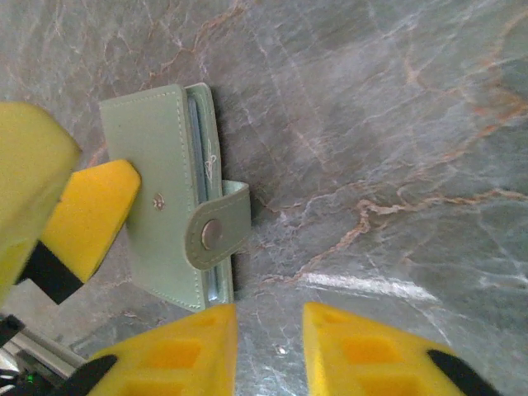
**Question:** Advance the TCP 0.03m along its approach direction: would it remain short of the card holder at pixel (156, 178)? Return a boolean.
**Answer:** True

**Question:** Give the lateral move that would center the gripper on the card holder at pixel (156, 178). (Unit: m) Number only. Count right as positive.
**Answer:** -0.053

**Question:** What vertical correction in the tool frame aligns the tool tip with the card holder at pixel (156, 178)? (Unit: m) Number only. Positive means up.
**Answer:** 0.012

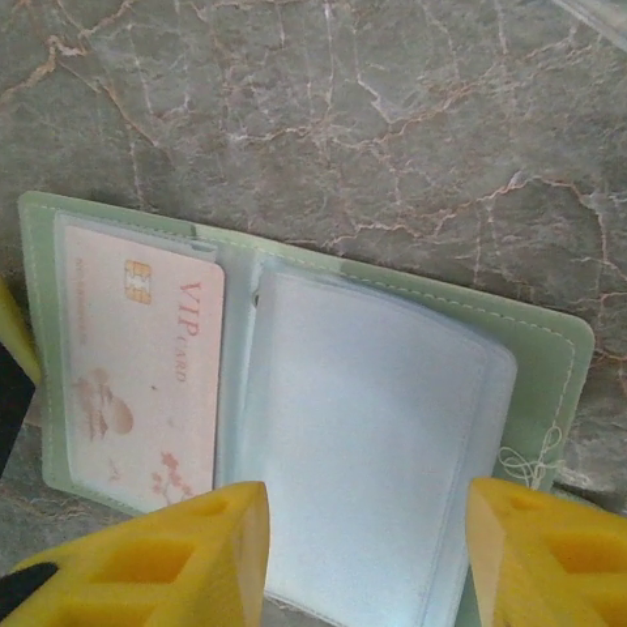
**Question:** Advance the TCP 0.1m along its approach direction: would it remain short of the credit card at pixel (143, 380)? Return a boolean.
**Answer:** False

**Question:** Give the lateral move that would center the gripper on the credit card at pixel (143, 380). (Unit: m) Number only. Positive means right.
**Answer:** -0.066

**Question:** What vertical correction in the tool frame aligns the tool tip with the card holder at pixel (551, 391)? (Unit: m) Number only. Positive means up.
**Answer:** 0.006

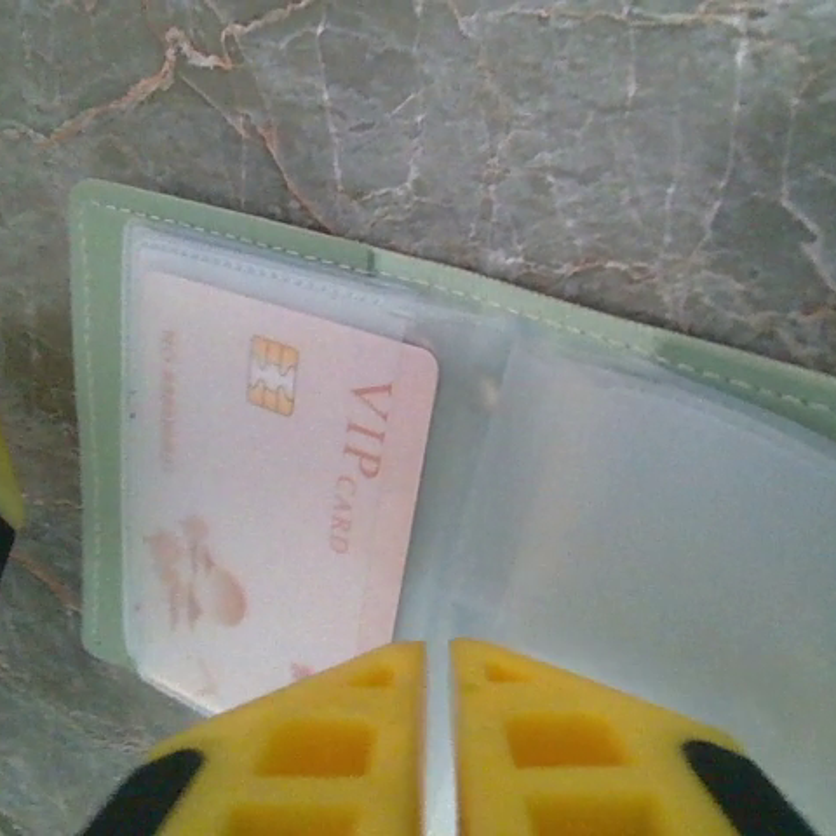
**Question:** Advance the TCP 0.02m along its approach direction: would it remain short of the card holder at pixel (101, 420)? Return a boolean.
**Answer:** True

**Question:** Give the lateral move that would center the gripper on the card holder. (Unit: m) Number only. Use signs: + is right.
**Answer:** -0.071

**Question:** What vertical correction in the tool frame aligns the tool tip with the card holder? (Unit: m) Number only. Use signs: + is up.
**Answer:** 0.008

